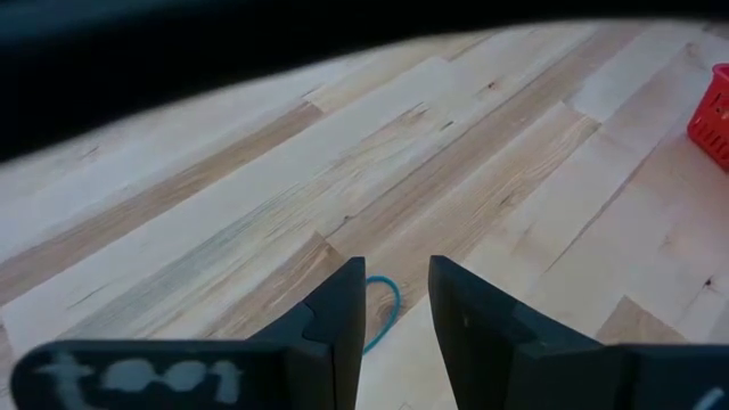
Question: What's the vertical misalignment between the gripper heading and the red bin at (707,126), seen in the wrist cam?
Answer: Up: 1.6 cm

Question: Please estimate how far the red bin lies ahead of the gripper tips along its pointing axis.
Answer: About 21.3 cm

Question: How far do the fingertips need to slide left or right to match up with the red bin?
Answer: Right: 27.2 cm

